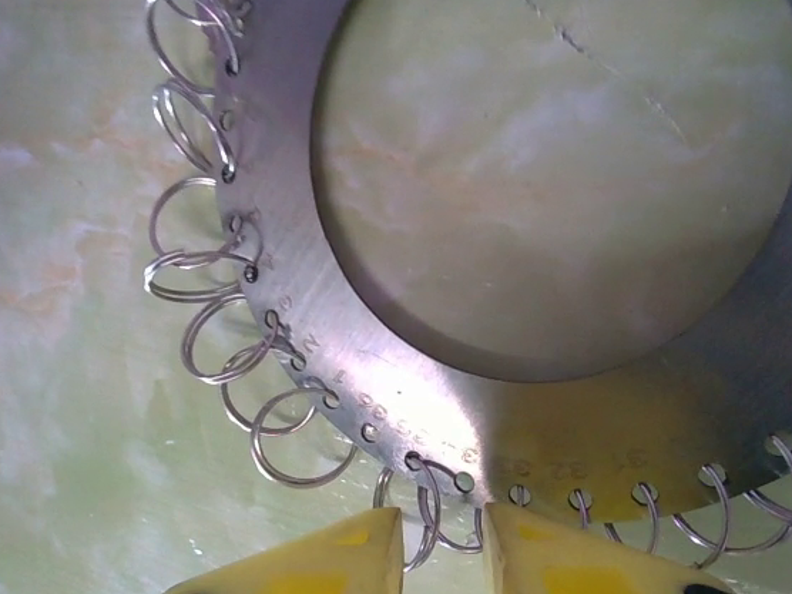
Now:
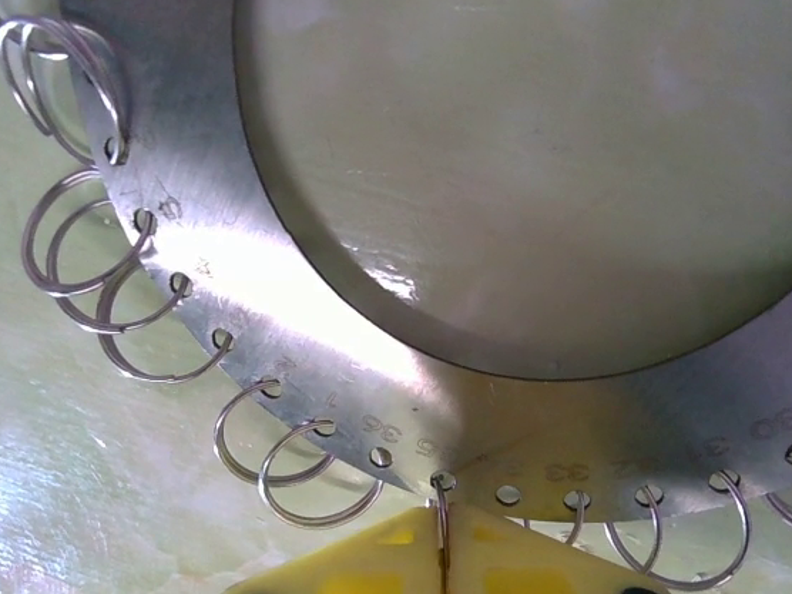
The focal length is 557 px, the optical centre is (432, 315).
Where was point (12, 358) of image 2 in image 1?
[184, 533]
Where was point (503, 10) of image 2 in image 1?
[520, 285]
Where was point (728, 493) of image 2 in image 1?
moved
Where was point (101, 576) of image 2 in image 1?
out of view
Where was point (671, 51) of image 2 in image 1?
[642, 305]
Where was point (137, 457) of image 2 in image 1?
out of view
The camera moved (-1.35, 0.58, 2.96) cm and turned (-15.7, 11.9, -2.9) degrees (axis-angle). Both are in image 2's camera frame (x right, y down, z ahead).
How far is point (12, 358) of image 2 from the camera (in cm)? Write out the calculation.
Match in image 1: (184, 533)
Lens distortion: small
Corrected for the turn = (184, 533) rotated by (15.7, -11.9, 2.9) degrees = (44, 370)
Disparity in x = 44 - 12 = 32 px
Pixels from centre = 44 - 432 = -388 px
Depth = (focal length * move right - pixels from centre * move ahead) / disparity = (557 * (-1.35) - (-388) * 2.96) / 32 = (-751.95 - (-1148.48)) / 32 = 396.53 / 32 = 12.4 cm
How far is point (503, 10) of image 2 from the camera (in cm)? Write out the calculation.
Match in image 1: (520, 285)
Lens distortion: small
Corrected for the turn = (520, 285) rotated by (15.7, -11.9, 2.9) degrees = (410, 128)
Disparity in y = 128 - 10 = 118 px
Pixels from centre = 128 - 315 = -187 px
Depth = (focal length * move down - pixels from centre * move ahead) / disparity = (557 * 0.58 - (-187) * 2.96) / 118 = (323.06 - (-553.52)) / 118 = 876.58 / 118 = 7.4 cm
